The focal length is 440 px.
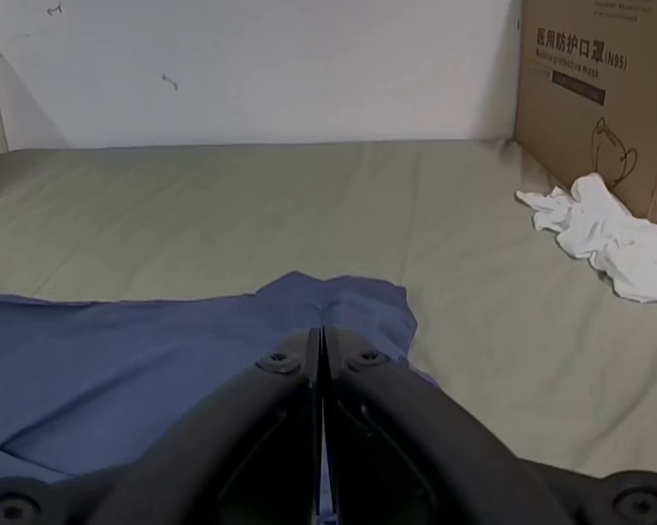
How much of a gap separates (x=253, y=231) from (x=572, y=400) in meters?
0.523

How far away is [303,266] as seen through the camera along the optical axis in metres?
0.633

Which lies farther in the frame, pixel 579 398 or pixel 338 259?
pixel 338 259

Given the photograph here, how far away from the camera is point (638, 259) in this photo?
1.755 ft

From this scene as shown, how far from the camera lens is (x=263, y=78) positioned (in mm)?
1018

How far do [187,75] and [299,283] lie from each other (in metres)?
0.745

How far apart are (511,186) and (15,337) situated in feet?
2.884

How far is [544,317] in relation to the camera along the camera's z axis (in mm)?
517

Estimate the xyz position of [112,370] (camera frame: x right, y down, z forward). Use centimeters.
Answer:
(-23.4, 13.1, 45.5)

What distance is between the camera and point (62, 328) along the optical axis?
0.502m

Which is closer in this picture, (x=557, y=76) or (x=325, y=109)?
(x=557, y=76)

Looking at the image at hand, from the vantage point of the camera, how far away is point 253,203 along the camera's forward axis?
803 mm

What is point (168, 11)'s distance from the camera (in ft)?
3.006

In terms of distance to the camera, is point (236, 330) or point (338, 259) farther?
point (338, 259)

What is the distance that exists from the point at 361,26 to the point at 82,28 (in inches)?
29.32

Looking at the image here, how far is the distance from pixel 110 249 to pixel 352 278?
0.393m

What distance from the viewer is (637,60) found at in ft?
1.786

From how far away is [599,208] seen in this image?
0.640m

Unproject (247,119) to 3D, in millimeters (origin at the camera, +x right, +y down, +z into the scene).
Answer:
(-211, -360, 1080)

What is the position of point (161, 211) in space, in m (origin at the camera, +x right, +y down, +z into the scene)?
(-0.306, -0.082, 0.773)

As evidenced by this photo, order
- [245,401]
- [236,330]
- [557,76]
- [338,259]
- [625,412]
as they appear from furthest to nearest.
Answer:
[557,76], [338,259], [236,330], [625,412], [245,401]

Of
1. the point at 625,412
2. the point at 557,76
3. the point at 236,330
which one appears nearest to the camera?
the point at 625,412

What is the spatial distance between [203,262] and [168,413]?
0.896 ft
